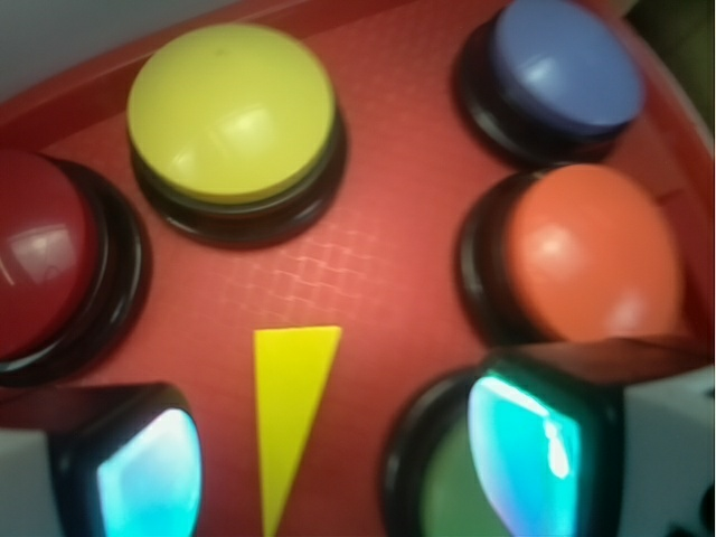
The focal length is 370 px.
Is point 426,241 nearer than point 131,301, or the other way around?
point 131,301

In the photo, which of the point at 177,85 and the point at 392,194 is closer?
the point at 177,85

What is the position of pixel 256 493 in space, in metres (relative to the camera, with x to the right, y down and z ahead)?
(-0.029, 0.078, 0.127)

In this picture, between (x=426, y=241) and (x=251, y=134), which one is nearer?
(x=251, y=134)

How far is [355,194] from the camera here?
6.14 inches

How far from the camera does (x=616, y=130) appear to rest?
5.85 inches

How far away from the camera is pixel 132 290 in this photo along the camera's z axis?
0.421ft

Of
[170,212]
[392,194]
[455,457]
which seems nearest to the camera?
[455,457]

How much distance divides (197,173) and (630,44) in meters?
0.245

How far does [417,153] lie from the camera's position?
0.164m

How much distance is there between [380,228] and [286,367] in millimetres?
72

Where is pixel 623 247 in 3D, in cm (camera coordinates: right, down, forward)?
(10.3, -1.0, 12.8)

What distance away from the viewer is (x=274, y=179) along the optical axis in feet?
0.392

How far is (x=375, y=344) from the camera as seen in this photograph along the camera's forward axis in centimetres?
14.3

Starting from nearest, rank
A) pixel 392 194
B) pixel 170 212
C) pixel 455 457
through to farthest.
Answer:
pixel 455 457 → pixel 170 212 → pixel 392 194

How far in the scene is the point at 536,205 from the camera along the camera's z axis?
12.7 cm

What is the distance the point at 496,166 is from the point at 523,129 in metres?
0.020

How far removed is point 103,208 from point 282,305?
72 millimetres

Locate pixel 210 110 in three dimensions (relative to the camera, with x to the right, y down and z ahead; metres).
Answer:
(-0.043, -0.054, 0.119)

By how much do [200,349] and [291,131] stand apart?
0.084 metres

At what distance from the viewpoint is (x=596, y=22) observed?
0.520ft

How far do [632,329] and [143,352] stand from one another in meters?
0.176

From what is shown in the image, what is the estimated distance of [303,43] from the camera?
0.560ft
